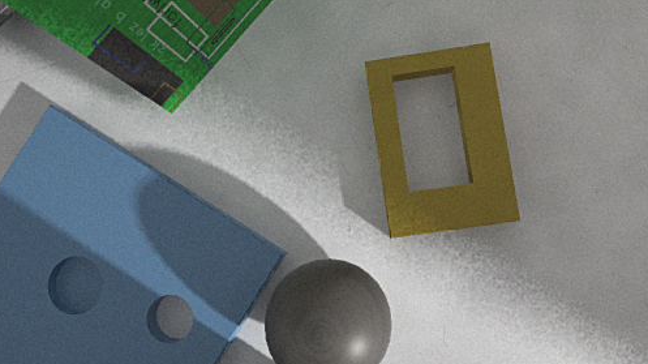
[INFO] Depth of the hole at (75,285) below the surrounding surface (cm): 0.5 centimeters
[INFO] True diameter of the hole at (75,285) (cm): 2.2 centimeters
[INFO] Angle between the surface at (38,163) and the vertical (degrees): 90°
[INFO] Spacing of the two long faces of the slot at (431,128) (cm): 2.3 centimeters
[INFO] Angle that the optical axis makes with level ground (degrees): 82°
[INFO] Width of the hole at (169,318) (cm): 1.8 centimeters
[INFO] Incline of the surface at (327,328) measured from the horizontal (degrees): 9°
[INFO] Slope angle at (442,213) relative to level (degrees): 0°
